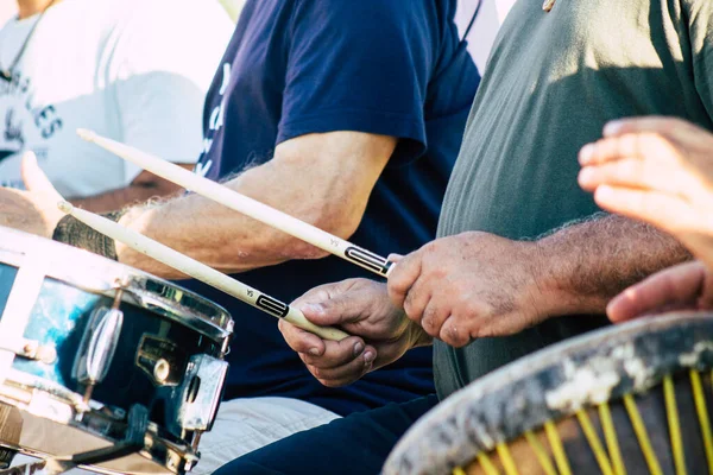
(1) is the surface at column 43, row 363 nearer to camera compared to the surface at column 429, row 32
Solution: yes
(2) What's the camera's distance to the drumstick near column 244, row 204, in cm?
Solution: 124.9
(3) Is the separation between the surface at column 682, row 16 and the camera under 200 centimeters?
Solution: yes
(4) I want to know how far the surface at column 693, row 145 is from the camera. Answer in cm.
Solution: 81.4
(5) Measure the drumstick near column 244, row 204 to the surface at column 429, row 32, straight line. Answer in cm.
Solution: 36.4
(6) What is the true 3D distance from the surface at column 693, row 145 to the surface at column 43, row 363, in cm?
Solution: 52.4
